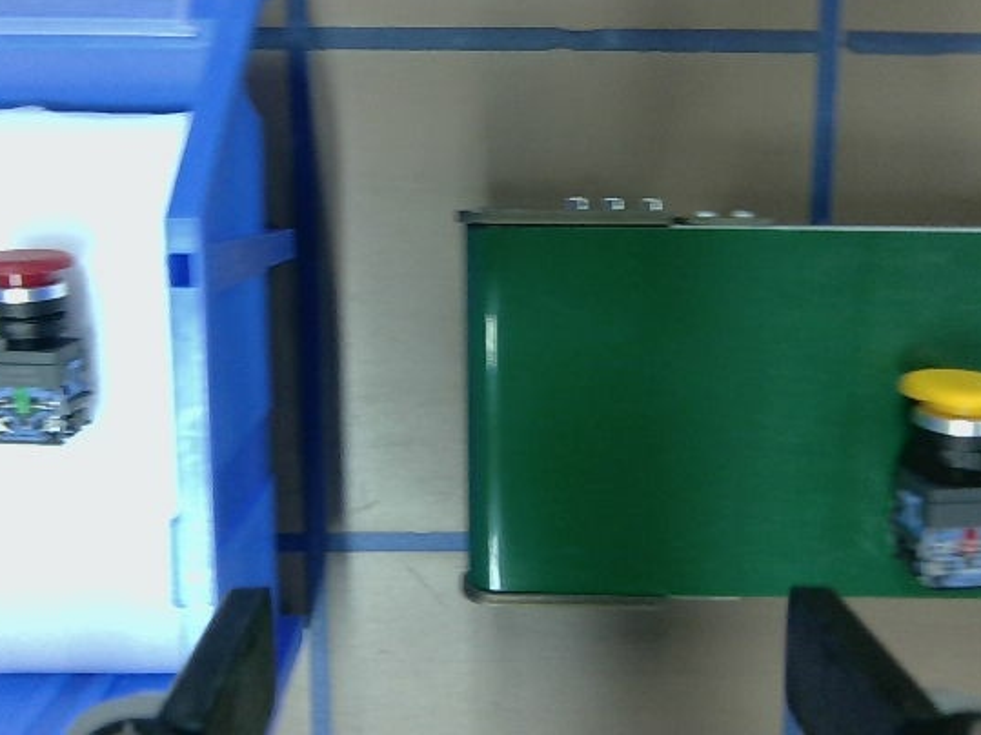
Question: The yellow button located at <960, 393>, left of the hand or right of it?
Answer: Right

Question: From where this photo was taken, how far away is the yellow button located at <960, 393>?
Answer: 31.9cm

